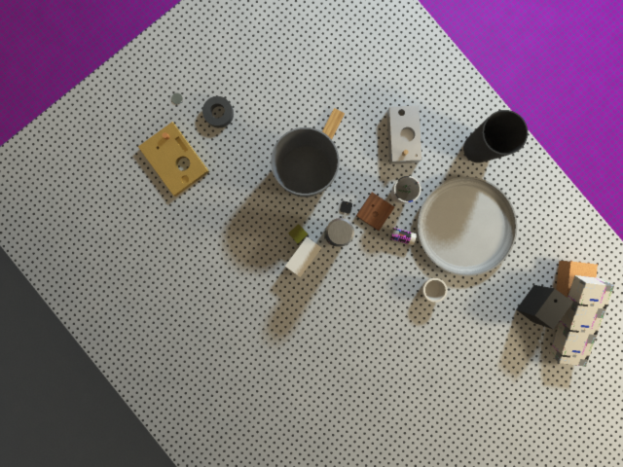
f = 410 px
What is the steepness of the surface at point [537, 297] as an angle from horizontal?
90°.
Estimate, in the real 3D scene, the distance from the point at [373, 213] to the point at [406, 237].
8.7 centimetres.
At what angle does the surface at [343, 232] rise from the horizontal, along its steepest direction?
0°.
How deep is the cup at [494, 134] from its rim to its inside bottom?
12.3 centimetres.
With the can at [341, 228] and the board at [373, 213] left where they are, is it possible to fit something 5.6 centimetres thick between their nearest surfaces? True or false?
False.
